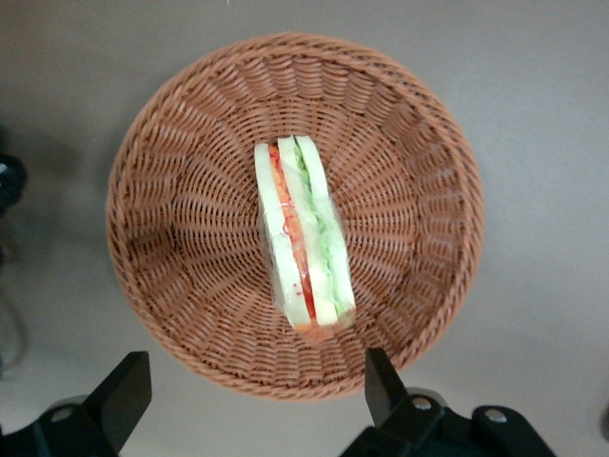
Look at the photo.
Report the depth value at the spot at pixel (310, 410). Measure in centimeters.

Roughly 38.9 centimeters

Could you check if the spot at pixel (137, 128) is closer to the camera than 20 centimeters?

Nope

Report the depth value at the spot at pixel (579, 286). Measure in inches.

Roughly 14.1 inches

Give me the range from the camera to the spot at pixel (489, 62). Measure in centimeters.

Roughly 31.0 centimeters

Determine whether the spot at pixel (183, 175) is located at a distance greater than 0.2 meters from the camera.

Yep

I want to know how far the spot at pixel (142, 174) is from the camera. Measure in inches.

Roughly 11.3 inches

